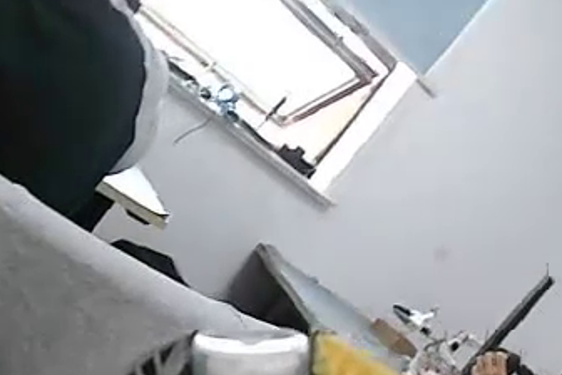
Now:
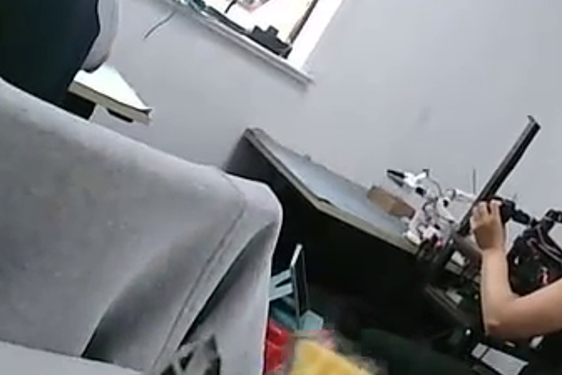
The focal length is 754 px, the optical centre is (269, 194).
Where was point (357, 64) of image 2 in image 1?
[379, 193]
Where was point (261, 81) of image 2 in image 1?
[282, 198]
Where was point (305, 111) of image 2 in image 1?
[321, 232]
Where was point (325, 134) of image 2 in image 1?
[339, 258]
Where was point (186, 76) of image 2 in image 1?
[209, 181]
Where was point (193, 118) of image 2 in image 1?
[209, 223]
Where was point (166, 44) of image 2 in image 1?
[195, 151]
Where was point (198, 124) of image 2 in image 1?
[213, 230]
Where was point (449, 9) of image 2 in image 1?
[477, 153]
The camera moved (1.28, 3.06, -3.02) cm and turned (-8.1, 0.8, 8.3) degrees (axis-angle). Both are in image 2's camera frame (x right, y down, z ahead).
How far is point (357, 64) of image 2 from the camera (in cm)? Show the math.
Match in image 1: (379, 193)
Lens distortion: small
With the camera's turn undone = (379, 193) rotated by (8.1, -0.8, -8.3) degrees = (360, 71)
Parallax in y = 71 − 64 = 7 px, too small to triangulate
Depth ≈ 278.3 cm
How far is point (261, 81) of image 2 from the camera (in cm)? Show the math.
Match in image 1: (282, 198)
Lens distortion: small
With the camera's turn undone = (282, 198) rotated by (8.1, -0.8, -8.3) degrees = (264, 90)
Parallax in y = 90 − 81 = 9 px, too small to triangulate
Depth ≈ 265.5 cm
